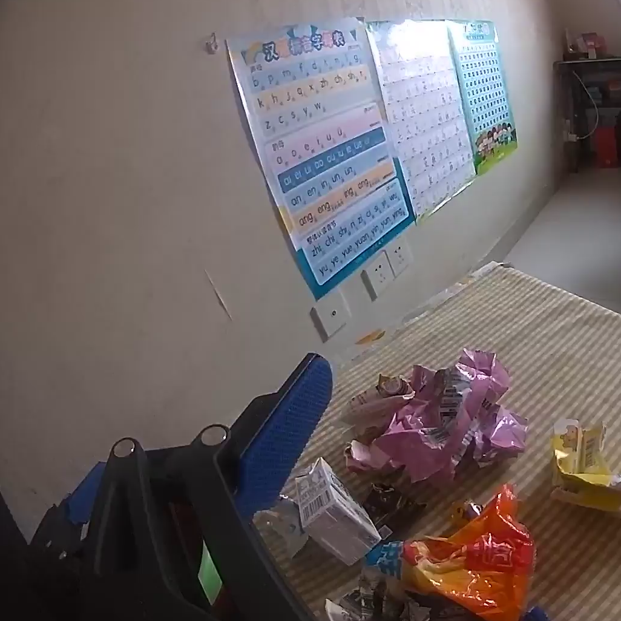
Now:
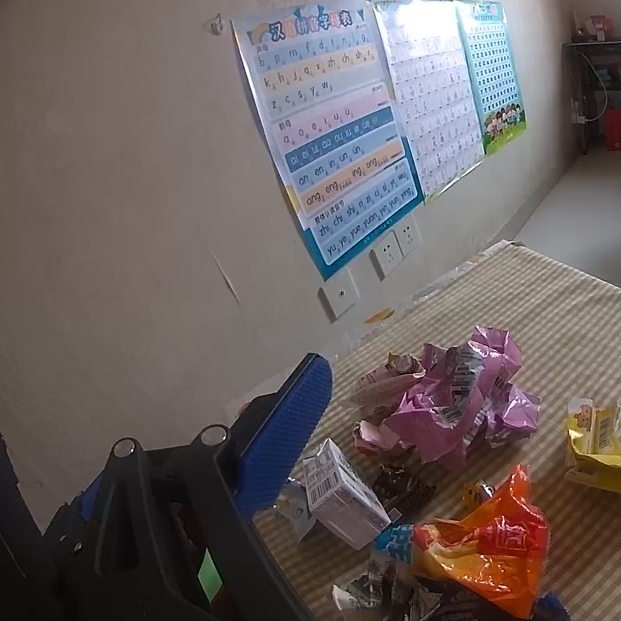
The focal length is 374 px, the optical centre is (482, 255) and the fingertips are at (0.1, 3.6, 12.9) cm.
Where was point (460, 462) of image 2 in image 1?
[448, 482]
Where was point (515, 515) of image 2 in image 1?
[501, 533]
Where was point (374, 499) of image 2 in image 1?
[365, 516]
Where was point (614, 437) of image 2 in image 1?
[599, 457]
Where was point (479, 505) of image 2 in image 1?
[466, 523]
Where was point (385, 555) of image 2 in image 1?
[375, 571]
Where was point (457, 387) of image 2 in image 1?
[446, 408]
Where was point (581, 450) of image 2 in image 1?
[567, 469]
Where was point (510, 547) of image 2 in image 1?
[497, 563]
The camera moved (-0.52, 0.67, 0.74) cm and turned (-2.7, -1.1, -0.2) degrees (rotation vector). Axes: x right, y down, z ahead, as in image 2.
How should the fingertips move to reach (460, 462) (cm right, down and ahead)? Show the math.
Same point in image 1: (448, 482)
Lens distortion: too large to triangulate
Depth by eye ~ 29.1 cm
Right of the camera ~ -2.0 cm
Down from the camera ~ 18.1 cm
Offset = (right, down, depth) - fingertips = (-2.0, 18.1, 29.1) - (0.1, 3.6, 12.9) = (-2.1, 14.5, 16.2) cm
Would closing now pinch that exact spot? no
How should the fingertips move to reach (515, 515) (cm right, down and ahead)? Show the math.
Same point in image 1: (501, 533)
Lens distortion: too large to triangulate
Depth by eye ~ 20.6 cm
Right of the camera ~ 2.2 cm
Down from the camera ~ 17.5 cm
Offset = (right, down, depth) - fingertips = (2.2, 17.5, 20.6) - (0.1, 3.6, 12.9) = (2.1, 13.9, 7.7) cm
Would closing now pinch that exact spot? no
